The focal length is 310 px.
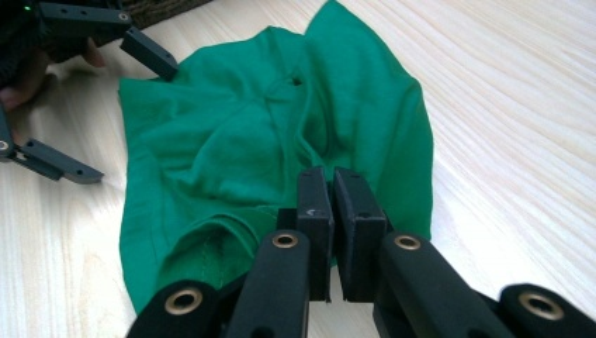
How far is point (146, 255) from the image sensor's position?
16.8cm

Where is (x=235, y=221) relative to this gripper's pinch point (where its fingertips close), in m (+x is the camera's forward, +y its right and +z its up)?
(0.051, -0.042, -0.022)

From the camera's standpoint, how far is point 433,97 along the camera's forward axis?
0.217 metres

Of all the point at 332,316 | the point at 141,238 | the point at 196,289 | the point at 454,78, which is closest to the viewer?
the point at 196,289

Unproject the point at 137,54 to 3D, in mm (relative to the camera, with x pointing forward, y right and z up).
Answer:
(227, -120, 86)

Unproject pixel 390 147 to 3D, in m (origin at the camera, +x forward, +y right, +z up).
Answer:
(0.167, 0.051, 0.012)

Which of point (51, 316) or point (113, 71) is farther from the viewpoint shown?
point (113, 71)

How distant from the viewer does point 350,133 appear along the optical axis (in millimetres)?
178

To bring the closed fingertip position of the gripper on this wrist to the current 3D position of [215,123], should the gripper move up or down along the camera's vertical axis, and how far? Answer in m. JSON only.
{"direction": "up", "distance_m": 0.038}

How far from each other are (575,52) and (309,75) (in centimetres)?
20.4

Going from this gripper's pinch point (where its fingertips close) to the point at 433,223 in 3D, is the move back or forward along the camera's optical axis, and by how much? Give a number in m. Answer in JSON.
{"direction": "forward", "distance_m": 0.058}

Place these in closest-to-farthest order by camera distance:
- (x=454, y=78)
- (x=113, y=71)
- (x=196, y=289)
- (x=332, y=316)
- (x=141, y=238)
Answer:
(x=196, y=289) < (x=332, y=316) < (x=141, y=238) < (x=454, y=78) < (x=113, y=71)

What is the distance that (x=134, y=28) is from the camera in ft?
0.717

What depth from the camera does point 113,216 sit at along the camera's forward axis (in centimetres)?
18.7

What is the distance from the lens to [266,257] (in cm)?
6.4

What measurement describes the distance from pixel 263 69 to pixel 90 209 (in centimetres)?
15.1

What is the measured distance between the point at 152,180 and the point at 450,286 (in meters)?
0.183

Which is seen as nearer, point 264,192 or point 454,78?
point 264,192

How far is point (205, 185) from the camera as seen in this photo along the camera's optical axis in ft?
0.602

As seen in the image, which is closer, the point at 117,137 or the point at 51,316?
the point at 51,316

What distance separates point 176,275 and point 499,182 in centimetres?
19.0

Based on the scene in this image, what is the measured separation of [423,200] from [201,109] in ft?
0.523

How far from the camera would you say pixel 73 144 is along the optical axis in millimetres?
218

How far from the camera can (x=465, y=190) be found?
0.587 ft

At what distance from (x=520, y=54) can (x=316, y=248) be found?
0.833 feet

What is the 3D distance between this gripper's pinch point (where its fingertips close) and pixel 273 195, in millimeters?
71

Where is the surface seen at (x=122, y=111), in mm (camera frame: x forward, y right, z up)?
(225, -129, 42)
